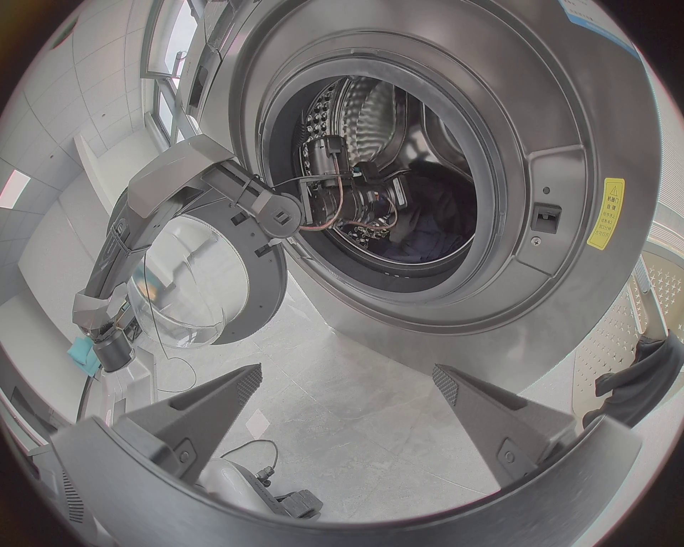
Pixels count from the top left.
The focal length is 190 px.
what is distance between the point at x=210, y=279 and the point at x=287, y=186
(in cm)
I'd say 22.3 cm.
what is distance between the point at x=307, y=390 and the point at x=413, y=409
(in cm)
I'd say 32.6 cm.
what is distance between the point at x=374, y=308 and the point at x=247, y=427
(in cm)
I'd say 61.1 cm.
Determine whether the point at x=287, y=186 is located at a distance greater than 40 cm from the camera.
Nope
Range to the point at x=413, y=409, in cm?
38.8 cm or so.
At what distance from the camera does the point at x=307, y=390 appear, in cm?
I'd say 53.0 cm.
